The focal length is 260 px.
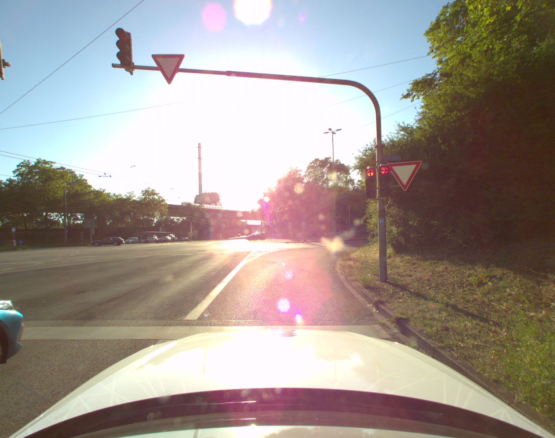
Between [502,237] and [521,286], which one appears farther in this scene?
[502,237]

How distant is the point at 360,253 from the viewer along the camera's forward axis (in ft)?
45.3

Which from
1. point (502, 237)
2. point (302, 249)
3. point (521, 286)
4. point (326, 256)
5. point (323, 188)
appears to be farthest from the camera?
point (323, 188)

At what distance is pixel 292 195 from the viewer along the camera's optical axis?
7612 cm

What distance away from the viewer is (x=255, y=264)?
11796 millimetres

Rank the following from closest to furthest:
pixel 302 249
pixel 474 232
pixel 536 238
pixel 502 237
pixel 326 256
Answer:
pixel 536 238, pixel 502 237, pixel 474 232, pixel 326 256, pixel 302 249

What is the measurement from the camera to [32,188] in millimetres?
51887

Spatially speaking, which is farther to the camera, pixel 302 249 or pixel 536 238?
pixel 302 249

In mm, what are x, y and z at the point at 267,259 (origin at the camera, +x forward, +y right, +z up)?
(14219, -602, -2200)

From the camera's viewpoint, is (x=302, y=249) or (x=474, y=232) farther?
(x=302, y=249)

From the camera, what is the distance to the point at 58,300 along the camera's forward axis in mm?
5782

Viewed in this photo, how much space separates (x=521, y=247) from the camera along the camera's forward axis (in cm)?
620

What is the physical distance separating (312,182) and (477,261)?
223 ft

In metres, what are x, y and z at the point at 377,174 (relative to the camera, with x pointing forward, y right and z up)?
(6.96, 2.62, 1.14)

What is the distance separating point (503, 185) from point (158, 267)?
1284 cm

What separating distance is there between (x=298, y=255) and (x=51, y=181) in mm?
59765

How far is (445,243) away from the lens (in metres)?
8.15

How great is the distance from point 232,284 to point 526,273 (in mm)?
6551

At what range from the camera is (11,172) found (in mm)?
54237

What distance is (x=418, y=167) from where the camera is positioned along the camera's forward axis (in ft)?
27.8

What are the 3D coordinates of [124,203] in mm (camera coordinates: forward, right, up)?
(72499, -43357, 4166)

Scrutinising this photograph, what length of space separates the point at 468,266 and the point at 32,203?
7134 cm

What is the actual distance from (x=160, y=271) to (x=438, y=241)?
10839mm
